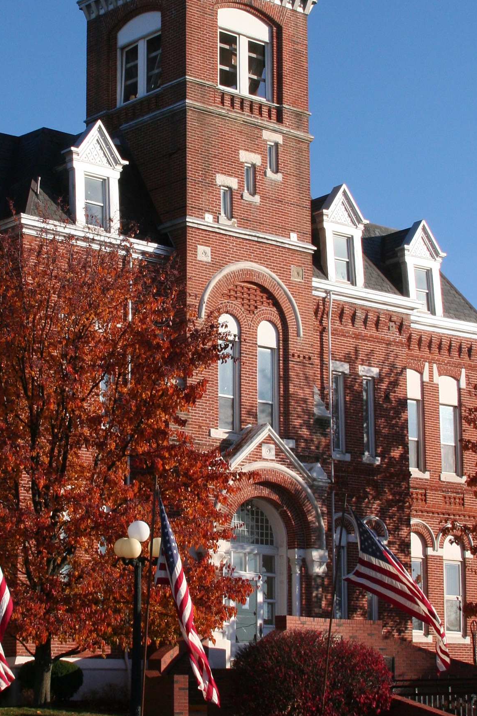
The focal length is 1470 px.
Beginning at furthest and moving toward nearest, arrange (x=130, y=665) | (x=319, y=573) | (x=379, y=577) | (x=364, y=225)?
(x=364, y=225)
(x=319, y=573)
(x=130, y=665)
(x=379, y=577)

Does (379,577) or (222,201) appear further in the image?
(222,201)

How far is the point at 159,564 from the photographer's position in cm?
2510

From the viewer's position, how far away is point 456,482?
47.7 m

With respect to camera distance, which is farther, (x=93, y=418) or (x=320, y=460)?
(x=320, y=460)

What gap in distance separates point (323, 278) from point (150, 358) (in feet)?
46.1

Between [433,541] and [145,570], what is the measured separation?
18.7 meters

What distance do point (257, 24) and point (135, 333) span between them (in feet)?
49.1

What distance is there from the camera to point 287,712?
25.8m

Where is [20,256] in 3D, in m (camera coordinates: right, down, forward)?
(-4.90, -2.29, 32.78)

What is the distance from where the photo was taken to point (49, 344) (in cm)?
3028

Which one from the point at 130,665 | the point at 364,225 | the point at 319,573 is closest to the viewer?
the point at 130,665

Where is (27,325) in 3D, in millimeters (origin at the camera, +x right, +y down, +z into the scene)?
(-4393, -675, 30468)

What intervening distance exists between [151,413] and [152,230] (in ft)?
32.7

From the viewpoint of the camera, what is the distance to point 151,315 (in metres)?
31.3

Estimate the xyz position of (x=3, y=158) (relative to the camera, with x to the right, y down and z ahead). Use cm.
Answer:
(-631, -536, 3912)

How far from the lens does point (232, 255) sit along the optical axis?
1576 inches

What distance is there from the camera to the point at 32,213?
3609 centimetres

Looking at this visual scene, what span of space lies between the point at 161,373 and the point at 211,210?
32.5 ft

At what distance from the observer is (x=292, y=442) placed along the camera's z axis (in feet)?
132

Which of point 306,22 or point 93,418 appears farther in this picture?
point 306,22

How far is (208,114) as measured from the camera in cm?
4027

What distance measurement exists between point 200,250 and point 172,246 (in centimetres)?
75
